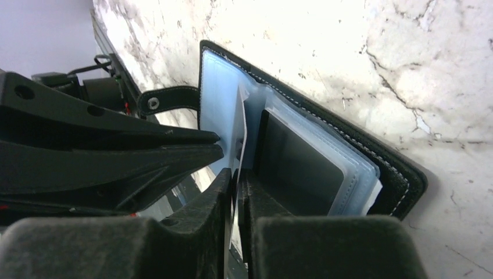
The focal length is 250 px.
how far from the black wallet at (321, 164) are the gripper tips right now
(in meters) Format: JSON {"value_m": 0.056}
